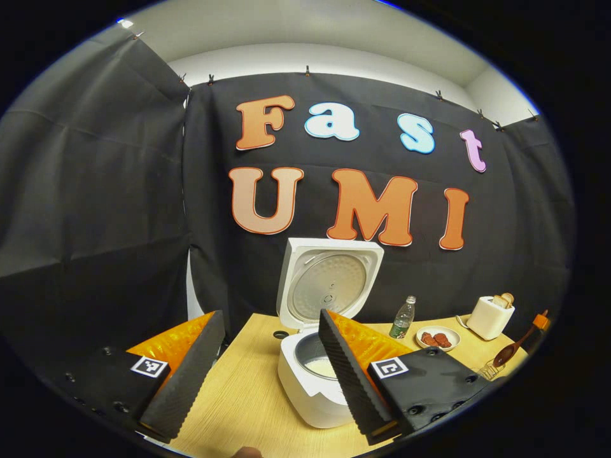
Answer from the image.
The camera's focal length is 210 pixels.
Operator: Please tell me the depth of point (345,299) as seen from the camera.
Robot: 44.3 centimetres
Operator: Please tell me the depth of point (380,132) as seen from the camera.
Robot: 72.4 centimetres
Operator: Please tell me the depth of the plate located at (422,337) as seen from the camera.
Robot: 55.9 centimetres
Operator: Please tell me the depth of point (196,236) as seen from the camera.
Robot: 81.8 centimetres
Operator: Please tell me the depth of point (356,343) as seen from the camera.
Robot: 9.7 centimetres
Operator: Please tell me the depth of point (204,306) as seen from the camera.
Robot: 85.8 centimetres
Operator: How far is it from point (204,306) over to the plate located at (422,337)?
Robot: 99.3 centimetres
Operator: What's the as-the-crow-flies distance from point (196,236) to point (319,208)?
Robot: 55.8 centimetres
